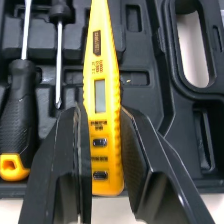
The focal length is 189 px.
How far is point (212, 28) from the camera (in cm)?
15.4
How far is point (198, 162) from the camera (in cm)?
13.4
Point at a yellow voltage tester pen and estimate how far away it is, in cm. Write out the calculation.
Location: (100, 114)
Opposite edges: (82, 96), (120, 95)
Apparent size = √((120 - 82)² + (96 - 95)²) = 38 px
True size ≈ 1.9 cm
Depth = focal length × true size / apparent size = 189 × 1.9 / 38 = 9.4 cm
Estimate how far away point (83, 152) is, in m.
0.064
